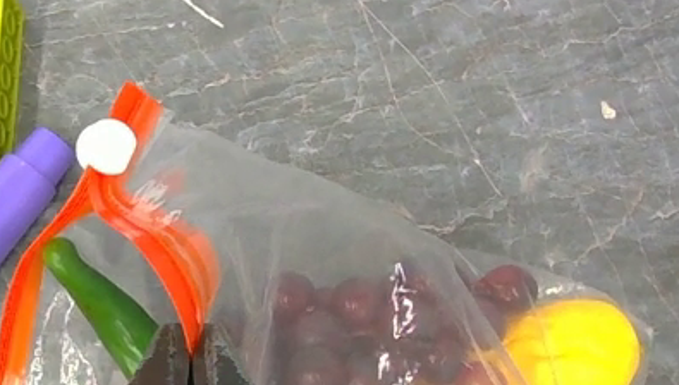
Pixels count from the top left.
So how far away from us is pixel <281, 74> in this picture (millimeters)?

395

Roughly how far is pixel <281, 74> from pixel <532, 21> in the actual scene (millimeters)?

133

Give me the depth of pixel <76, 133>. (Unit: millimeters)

373

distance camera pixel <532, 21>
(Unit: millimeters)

419

